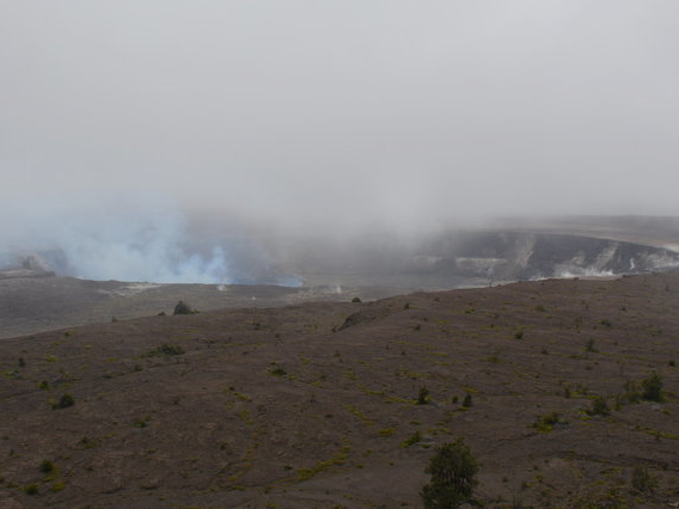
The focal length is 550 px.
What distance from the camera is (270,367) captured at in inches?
1704

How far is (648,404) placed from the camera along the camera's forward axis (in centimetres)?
3296

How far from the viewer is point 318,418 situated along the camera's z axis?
3320 cm

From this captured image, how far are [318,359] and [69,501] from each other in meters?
22.6

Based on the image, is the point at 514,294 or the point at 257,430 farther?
the point at 514,294

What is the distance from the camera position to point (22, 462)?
1140 inches

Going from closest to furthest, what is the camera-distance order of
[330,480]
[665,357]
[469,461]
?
1. [469,461]
2. [330,480]
3. [665,357]

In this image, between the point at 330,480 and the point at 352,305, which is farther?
the point at 352,305

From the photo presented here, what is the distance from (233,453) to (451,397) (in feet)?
48.0

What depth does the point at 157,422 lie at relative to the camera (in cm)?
3313

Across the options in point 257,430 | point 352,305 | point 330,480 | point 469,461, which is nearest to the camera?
point 469,461

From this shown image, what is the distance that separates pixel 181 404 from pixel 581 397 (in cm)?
2554

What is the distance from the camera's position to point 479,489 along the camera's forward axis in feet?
77.3

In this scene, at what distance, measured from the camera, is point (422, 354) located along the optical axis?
44869 millimetres

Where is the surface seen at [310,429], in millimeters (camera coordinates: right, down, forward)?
(-1697, 10143, 31850)

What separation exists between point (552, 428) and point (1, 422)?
3359 centimetres

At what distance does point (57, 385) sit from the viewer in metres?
43.1

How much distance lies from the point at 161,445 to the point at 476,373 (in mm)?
22188

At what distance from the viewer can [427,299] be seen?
2599 inches

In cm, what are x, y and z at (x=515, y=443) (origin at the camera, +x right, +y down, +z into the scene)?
(910, 979, 2857)

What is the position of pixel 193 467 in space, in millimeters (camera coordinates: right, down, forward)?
(-7456, 10877, 27961)

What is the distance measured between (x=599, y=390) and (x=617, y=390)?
1.07 metres

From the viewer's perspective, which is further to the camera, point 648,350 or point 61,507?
point 648,350
